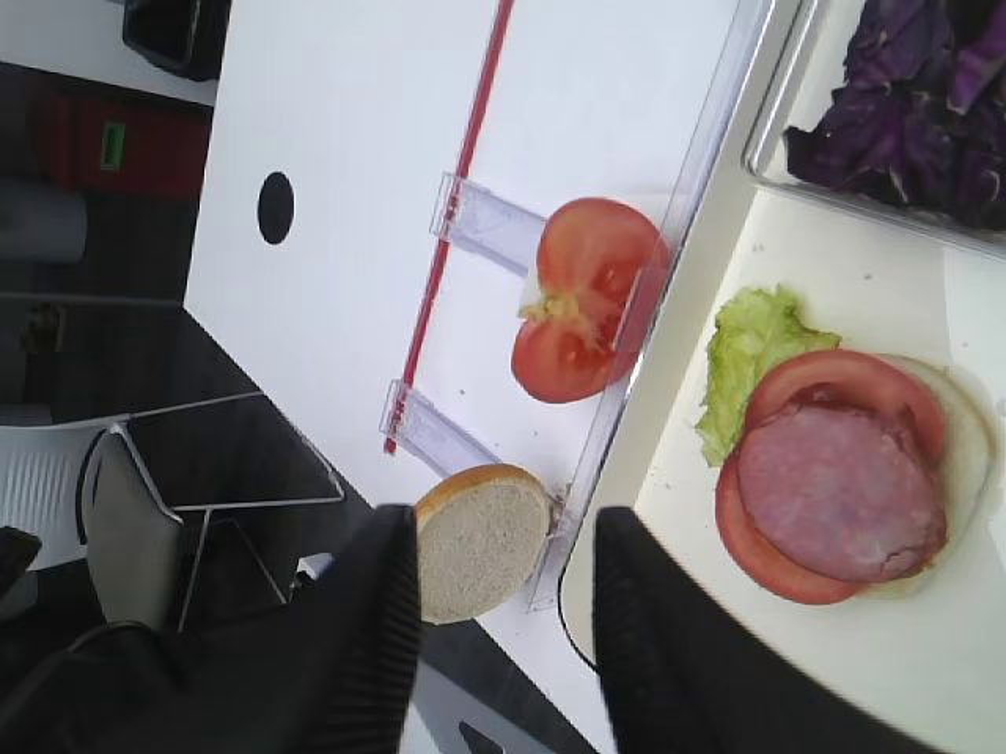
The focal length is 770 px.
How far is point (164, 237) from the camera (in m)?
2.516
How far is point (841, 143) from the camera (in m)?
0.272
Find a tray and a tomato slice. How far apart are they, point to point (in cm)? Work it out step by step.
Tray: at (920, 658), depth ≈ 27.6 cm
Tomato slice: at (594, 247), depth ≈ 32.6 cm
Difference across the image ≈ 19.0 cm
Depth difference = 32.6 - 27.6 = 5.0 cm
Distance = √(difference across the image² + depth difference²) = √(19.0² + 5.0²) = 19.6 cm
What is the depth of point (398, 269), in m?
0.501
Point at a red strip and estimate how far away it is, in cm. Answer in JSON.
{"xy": [491, 63], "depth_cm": 43.7}
